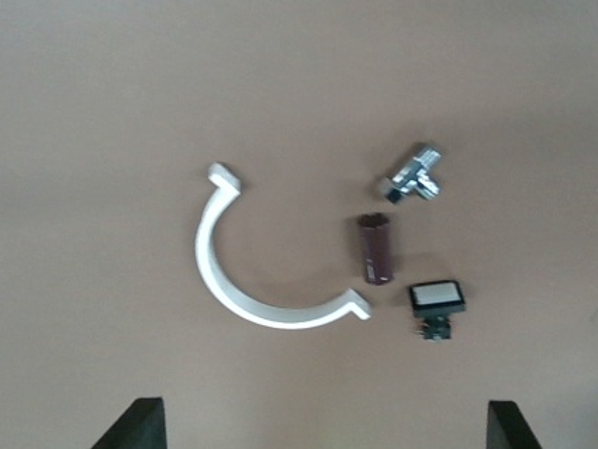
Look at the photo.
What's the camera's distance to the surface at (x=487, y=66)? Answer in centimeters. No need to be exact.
about 44cm
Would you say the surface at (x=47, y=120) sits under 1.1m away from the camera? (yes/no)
yes
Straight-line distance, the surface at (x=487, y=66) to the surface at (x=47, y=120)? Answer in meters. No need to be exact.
about 0.37m
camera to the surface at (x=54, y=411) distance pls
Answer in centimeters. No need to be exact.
about 61cm
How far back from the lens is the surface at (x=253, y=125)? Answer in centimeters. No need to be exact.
about 47cm
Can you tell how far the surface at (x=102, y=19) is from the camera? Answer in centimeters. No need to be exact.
about 43cm
